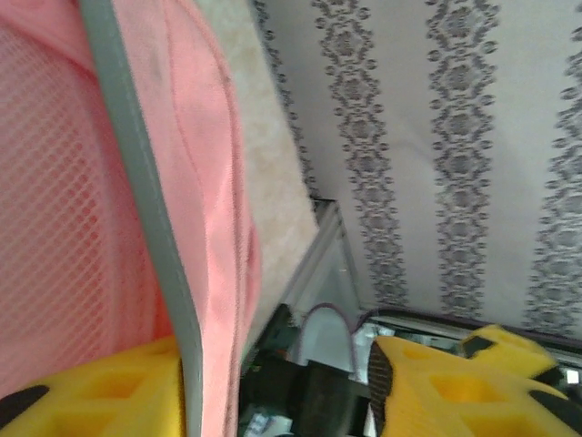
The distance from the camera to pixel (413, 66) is 17 inches.
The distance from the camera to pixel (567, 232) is 19 inches.
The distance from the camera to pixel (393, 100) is 19 inches.
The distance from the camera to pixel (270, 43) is 19 inches.
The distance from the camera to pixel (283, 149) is 19 inches.
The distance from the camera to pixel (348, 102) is 20 inches.
